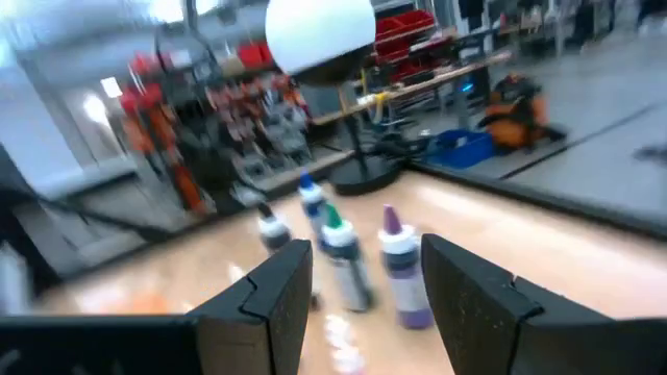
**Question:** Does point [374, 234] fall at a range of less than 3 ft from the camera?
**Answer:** Yes.

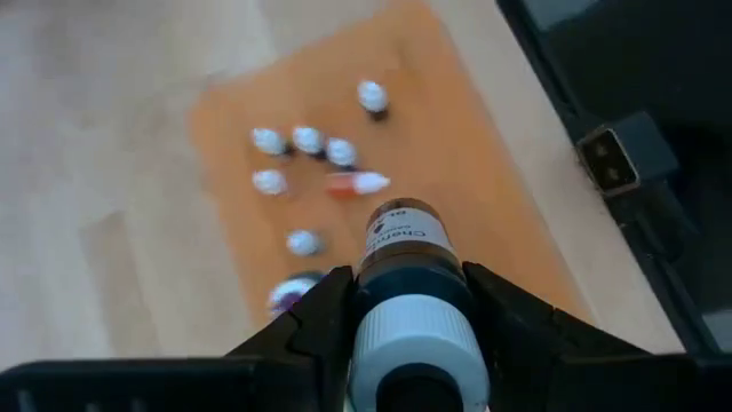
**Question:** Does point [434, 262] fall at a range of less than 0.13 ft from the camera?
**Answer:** No.

